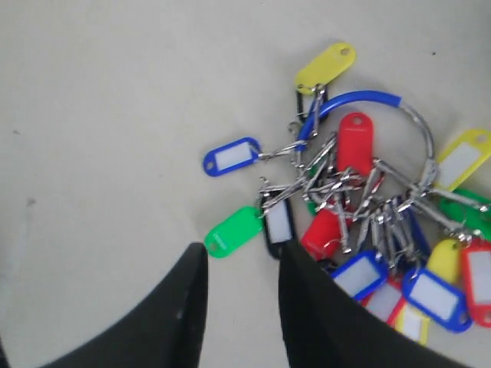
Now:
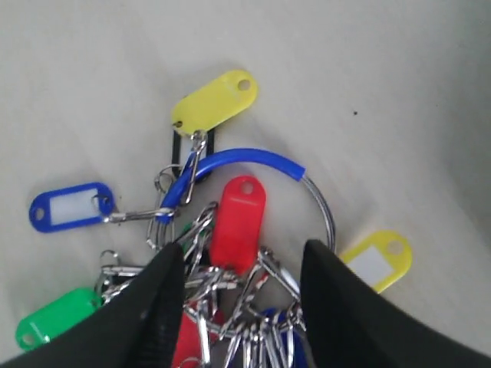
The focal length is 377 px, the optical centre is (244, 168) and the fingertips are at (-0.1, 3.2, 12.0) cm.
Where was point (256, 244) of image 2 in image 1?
[371, 155]
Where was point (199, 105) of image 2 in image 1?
[314, 70]
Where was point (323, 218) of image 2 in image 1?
[421, 130]
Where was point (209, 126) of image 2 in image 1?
[324, 81]
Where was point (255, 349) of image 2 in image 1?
[381, 227]
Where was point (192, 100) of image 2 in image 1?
[308, 69]
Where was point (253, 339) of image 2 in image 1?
[378, 219]
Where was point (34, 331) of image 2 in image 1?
[216, 240]
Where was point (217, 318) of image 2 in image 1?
[350, 208]
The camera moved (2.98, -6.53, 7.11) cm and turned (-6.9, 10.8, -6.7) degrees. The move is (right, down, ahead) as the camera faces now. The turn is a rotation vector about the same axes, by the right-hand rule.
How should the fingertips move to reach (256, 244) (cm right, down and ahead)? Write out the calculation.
Match in image 1: (371, 155)
Lens distortion: small
With the camera's turn undone = (371, 155) rotated by (6.9, -10.8, 6.7) degrees = (300, 121)
Parallax in y = 121 - 244 = -123 px
Pixels from centre = 121 - 168 = -47 px
Depth = (focal length * move down - pixels from centre * move ahead) / parallax = (377 * (-6.53) - (-47) * 7.11) / (-123) = (-2461.81 - (-334.17)) / (-123) = -2127.64 / (-123) = 17.3 cm
Right of the camera = (x - centre x) * depth / focal length = (256 - 244) * 17.3 / 377 = 0.6 cm
Down from the camera = (y - centre y) * depth / focal length = (244 - 168) * 17.3 / 377 = 3.5 cm
Offset = (right, down, depth) - fingertips = (0.6, 3.5, 17.3) - (-0.1, 3.2, 12.0) = (0.7, 0.3, 5.3) cm
Between the fingers? no
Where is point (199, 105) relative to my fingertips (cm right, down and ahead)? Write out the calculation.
Match in image 1: (314, 70)
Lens distortion: small
With the camera's turn undone = (314, 70) rotated by (6.9, -10.8, 6.7) degrees = (257, 27)
Parallax in y = 27 - 105 = -78 px
Pixels from centre = 27 - 168 = -141 px
Depth = (focal length * move down - pixels from centre * move ahead) / parallax = (377 * (-6.53) - (-141) * 7.11) / (-78) = (-2461.81 - (-1002.51)) / (-78) = -1459.3 / (-78) = 18.7 cm
Right of the camera = (x - centre x) * depth / focal length = (199 - 244) * 18.7 / 377 = -2.2 cm
Down from the camera = (y - centre y) * depth / focal length = (105 - 168) * 18.7 / 377 = -3.1 cm
Offset = (right, down, depth) - fingertips = (-2.2, -3.1, 18.7) - (-0.1, 3.2, 12.0) = (-2.1, -6.3, 6.7) cm
Between the fingers? no
